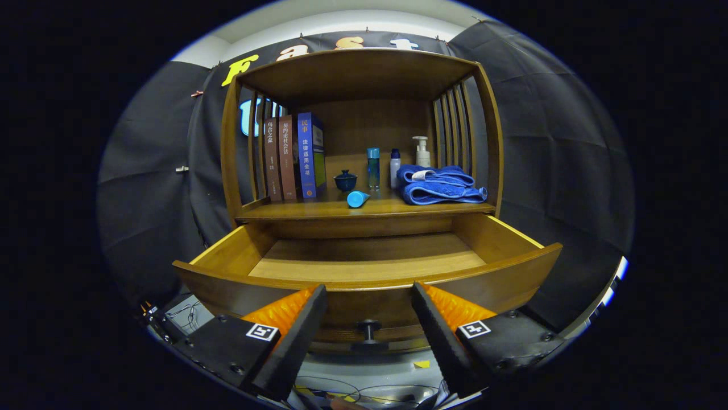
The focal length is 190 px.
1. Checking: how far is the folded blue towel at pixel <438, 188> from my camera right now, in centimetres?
It's about 35 cm away.
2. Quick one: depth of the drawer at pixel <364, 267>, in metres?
That's 0.34 m.
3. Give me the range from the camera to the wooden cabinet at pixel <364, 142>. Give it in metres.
About 0.61 m.
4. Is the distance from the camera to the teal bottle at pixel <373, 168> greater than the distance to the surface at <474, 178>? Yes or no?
Yes.
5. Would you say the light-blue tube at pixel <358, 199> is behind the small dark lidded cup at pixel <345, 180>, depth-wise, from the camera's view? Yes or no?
No.
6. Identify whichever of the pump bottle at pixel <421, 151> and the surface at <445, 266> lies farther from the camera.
The pump bottle at pixel <421, 151>, it's more distant.
